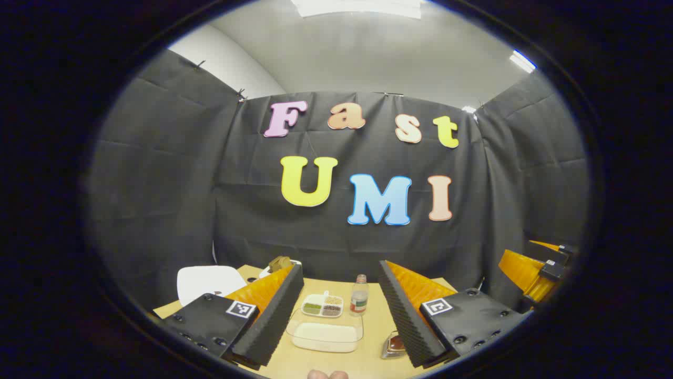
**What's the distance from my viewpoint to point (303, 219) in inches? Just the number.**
40.0

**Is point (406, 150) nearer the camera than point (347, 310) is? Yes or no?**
no

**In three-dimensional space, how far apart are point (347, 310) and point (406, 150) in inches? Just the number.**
42.5

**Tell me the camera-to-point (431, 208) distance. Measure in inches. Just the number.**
36.9

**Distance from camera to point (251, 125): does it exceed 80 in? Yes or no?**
no

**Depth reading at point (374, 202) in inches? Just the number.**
38.9

